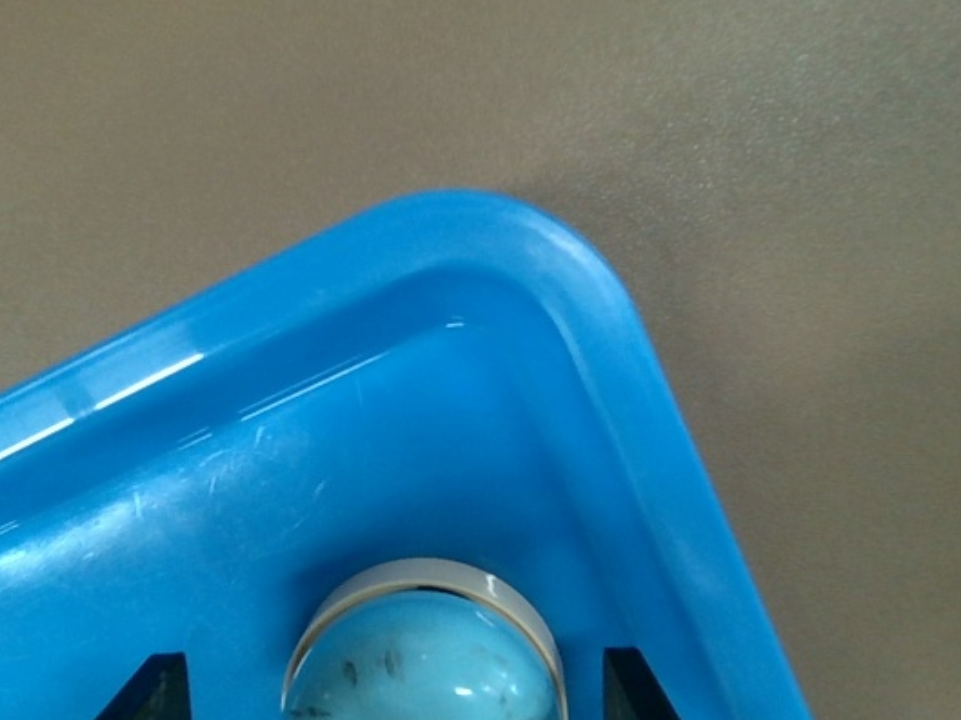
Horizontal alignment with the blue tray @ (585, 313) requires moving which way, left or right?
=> right
